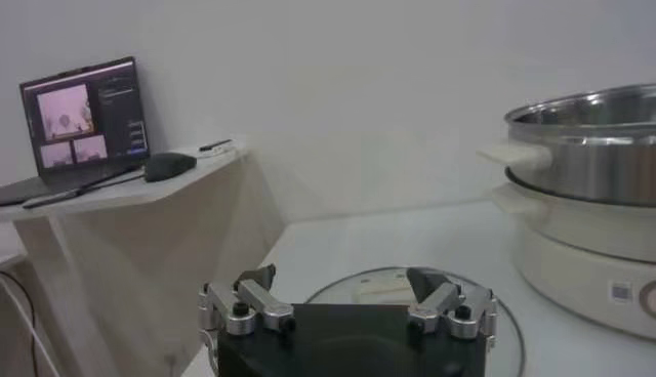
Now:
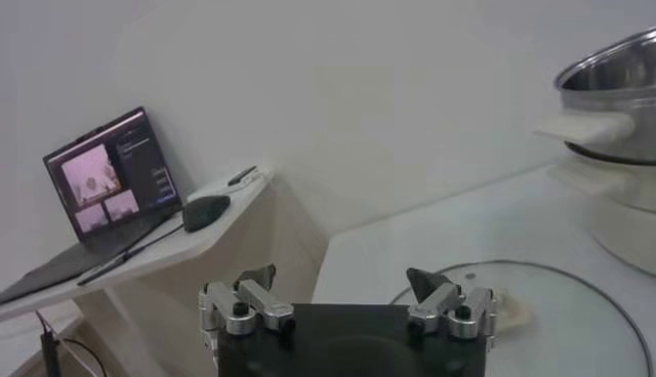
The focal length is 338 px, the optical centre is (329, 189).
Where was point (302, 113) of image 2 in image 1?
[286, 99]
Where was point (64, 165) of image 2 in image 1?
[40, 96]
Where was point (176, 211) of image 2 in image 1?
[142, 165]
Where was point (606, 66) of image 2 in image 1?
[550, 114]
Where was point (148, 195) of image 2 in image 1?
[119, 144]
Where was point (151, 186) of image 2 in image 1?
[124, 137]
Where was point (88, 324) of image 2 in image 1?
[30, 263]
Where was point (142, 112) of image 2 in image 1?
[132, 62]
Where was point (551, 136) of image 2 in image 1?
[488, 158]
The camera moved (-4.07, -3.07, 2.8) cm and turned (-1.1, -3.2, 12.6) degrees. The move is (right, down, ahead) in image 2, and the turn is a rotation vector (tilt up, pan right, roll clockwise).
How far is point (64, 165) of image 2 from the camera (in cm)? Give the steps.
In image 1: (40, 96)
Lens distortion: small
With the camera's turn undone = (40, 96) rotated by (1.1, 3.2, -12.6) degrees = (57, 154)
Disparity in y = 154 - 165 = -11 px
Pixels from centre = 154 - 189 = -35 px
Depth = (focal length · move down - pixels from centre · move ahead) / disparity = (338 · (-3.07) - (-35) · 2.8) / (-11) = (-1037.66 - (-98)) / (-11) = -939.66 / (-11) = 85.4 cm
